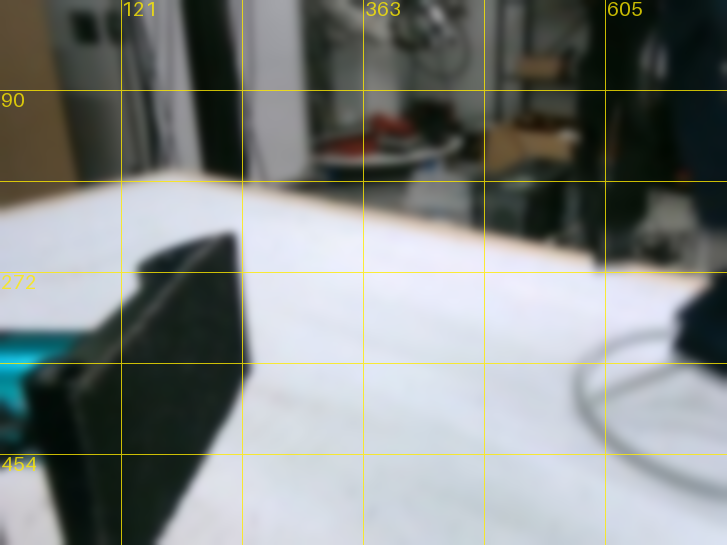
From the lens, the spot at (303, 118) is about 2.70 metres away.
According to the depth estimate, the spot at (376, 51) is 3.14 metres from the camera.
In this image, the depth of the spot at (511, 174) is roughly 1.78 metres.
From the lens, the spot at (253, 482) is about 0.28 metres away.
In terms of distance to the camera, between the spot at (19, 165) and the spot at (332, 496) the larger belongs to the spot at (19, 165).
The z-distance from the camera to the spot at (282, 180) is 2.71 metres.
